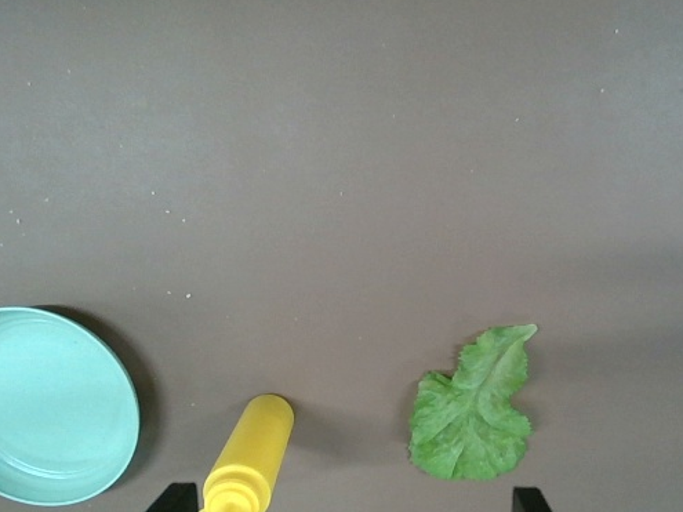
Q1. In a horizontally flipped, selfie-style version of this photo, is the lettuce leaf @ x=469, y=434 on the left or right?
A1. left

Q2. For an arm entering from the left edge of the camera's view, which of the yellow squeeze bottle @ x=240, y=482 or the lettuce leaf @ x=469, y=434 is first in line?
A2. the yellow squeeze bottle

